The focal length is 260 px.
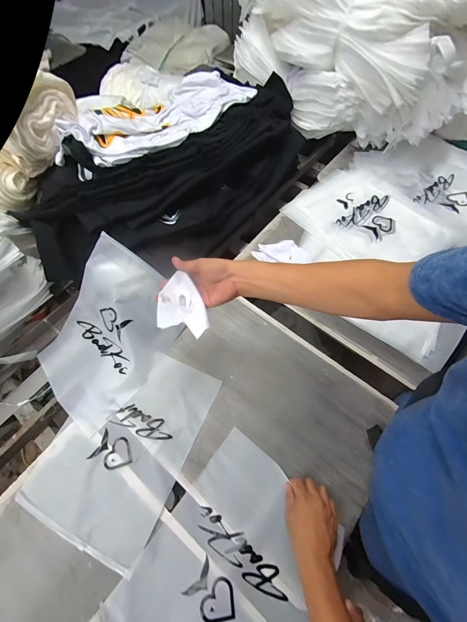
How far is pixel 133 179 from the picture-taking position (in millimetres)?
584

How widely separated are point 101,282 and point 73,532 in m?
0.486

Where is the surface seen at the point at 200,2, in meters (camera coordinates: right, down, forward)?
(-0.213, -1.995, 1.709)

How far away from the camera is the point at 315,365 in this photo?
2.009ft

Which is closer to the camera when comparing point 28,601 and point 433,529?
point 433,529

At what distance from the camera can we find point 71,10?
1.528 metres

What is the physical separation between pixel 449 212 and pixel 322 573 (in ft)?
2.988

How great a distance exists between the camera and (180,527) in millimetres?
493

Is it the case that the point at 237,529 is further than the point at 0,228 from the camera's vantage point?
No

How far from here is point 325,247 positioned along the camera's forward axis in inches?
29.45

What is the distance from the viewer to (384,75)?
69.2 cm

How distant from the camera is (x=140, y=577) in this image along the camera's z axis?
0.459m

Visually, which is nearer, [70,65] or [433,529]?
[433,529]

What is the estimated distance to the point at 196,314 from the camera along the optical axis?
47.5 centimetres

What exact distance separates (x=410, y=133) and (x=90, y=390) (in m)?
1.136

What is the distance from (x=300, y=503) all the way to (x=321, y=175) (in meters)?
0.914

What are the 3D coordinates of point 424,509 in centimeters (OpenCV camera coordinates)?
(21.5, 22.2, 29.7)

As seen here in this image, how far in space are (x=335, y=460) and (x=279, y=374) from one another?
199mm

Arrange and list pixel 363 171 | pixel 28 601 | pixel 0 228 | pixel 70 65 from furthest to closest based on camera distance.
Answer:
pixel 70 65, pixel 363 171, pixel 0 228, pixel 28 601

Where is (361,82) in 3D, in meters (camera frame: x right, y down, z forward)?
(0.355, -0.633, 0.733)

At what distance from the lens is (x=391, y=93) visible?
28.11 inches

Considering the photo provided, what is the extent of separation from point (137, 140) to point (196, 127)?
0.479 feet

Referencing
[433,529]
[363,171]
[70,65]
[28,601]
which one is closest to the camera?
[433,529]
